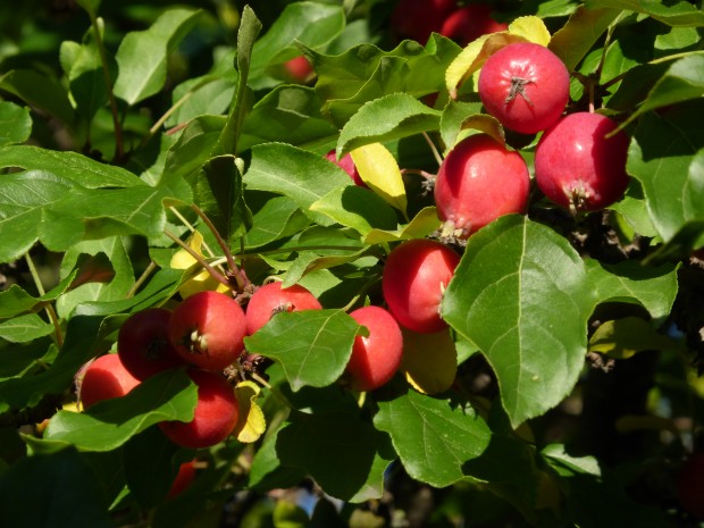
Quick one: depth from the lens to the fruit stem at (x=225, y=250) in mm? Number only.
520

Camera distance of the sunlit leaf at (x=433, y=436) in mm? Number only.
518

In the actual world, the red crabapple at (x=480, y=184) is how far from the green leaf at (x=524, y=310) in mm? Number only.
41

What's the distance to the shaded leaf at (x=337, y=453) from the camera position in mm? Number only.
540

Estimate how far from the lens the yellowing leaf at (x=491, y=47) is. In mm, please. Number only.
510

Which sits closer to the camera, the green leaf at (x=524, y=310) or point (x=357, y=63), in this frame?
green leaf at (x=524, y=310)

